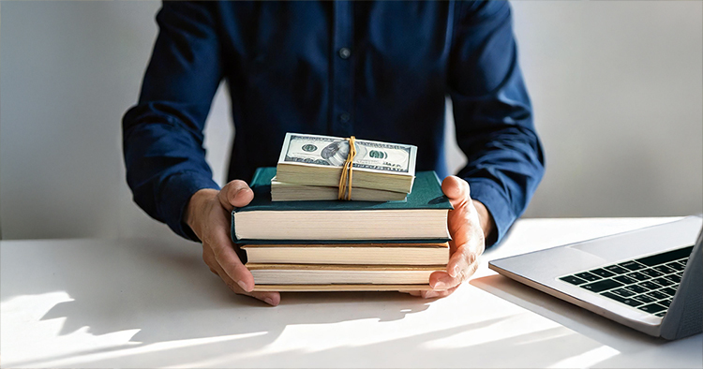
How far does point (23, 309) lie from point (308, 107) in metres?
0.93

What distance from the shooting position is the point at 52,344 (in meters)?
0.81

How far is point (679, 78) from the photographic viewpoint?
2223mm

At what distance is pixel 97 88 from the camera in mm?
2016

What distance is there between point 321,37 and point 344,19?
0.08 meters

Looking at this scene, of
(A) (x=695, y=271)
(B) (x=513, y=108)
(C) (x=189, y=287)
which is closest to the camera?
(A) (x=695, y=271)

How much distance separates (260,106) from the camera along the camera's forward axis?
65.2 inches

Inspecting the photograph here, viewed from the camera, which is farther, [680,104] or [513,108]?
[680,104]

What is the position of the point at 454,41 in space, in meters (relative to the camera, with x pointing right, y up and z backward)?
(0.29, 0.41, -1.61)

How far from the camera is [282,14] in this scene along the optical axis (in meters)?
1.59

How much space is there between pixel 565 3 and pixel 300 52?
3.83 feet

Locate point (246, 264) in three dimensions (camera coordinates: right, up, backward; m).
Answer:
(-0.17, -0.13, -0.89)

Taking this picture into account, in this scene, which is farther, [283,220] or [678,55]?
[678,55]

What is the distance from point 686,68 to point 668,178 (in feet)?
1.47

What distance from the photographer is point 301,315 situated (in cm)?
88

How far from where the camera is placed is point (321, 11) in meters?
1.57

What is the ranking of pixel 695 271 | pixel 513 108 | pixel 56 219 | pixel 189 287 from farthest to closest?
pixel 56 219
pixel 513 108
pixel 189 287
pixel 695 271

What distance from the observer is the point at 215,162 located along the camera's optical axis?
217 centimetres

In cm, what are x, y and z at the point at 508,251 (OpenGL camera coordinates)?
(32, -14, -116)

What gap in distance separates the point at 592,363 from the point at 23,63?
1.98 meters

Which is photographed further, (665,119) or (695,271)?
(665,119)

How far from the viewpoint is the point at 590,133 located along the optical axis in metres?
2.32

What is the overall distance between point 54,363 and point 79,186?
149 centimetres
